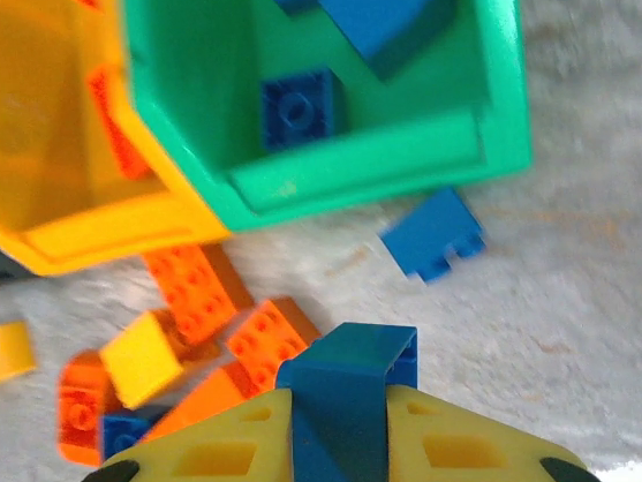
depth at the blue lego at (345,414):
0.08 m
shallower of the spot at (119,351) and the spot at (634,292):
The spot at (634,292)
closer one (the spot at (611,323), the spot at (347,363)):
The spot at (347,363)
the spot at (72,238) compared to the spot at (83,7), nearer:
The spot at (72,238)
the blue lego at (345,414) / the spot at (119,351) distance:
0.17 m
